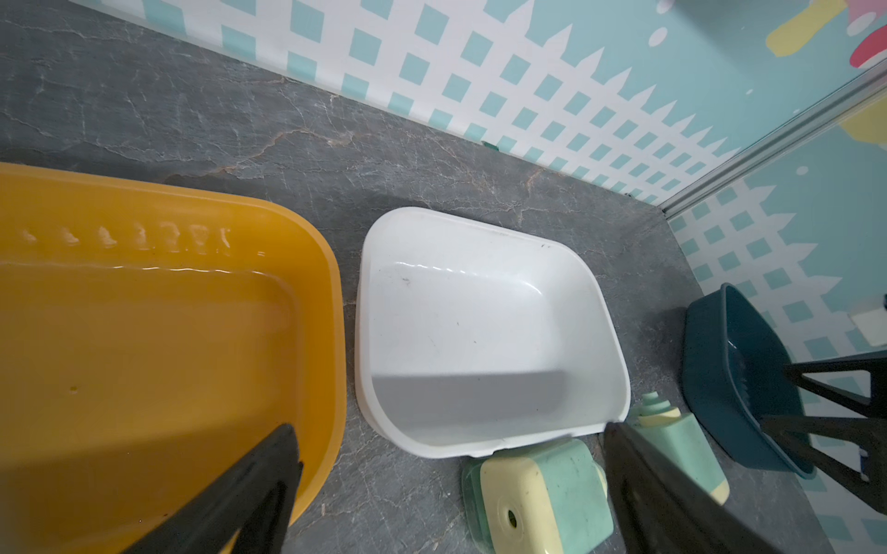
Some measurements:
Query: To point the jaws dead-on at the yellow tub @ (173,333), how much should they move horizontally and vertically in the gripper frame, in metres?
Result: Left: 0.167 metres, then down: 0.030 metres
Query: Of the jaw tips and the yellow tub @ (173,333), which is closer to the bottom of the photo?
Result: The jaw tips
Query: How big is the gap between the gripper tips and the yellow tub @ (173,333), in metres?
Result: Roughly 0.191 metres
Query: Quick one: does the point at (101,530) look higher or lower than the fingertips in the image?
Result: Lower
